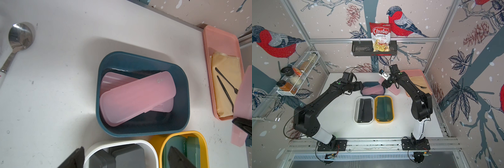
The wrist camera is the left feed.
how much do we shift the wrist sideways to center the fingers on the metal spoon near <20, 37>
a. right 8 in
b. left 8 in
b
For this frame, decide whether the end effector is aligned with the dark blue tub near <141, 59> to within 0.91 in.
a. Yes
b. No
b
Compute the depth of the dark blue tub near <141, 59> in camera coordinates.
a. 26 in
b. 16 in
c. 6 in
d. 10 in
d
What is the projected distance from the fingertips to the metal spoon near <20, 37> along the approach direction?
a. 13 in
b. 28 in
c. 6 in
c
